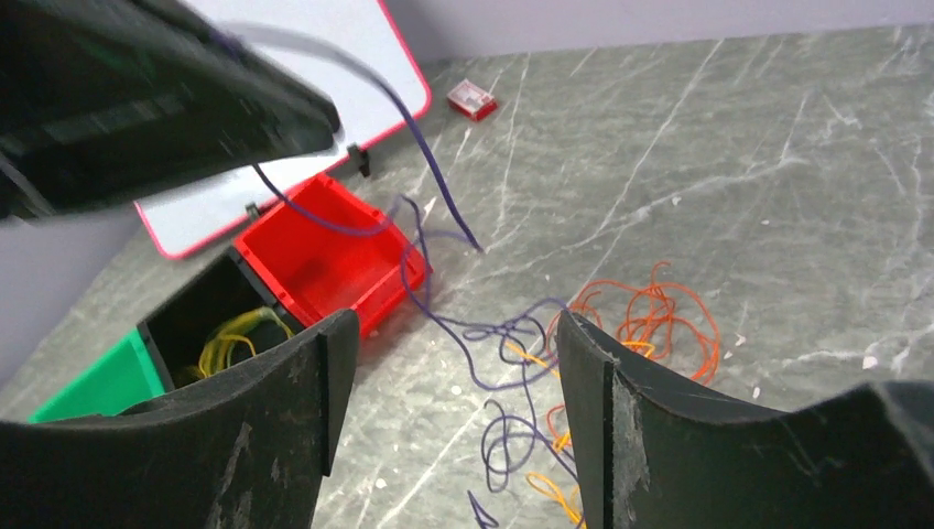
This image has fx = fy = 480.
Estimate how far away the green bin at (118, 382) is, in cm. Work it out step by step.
Actual span ≈ 12.3 cm
Opposite edges: (35, 412), (151, 360)
Span in pixels = √((151 - 35)² + (412 - 360)²) = 127 px
Distance from the camera = focal length · actual span / span in pixels = 480 · 12.3 / 127 = 46.5 cm
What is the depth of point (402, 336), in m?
0.46
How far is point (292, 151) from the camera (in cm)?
14.2
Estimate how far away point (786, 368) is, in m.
0.34
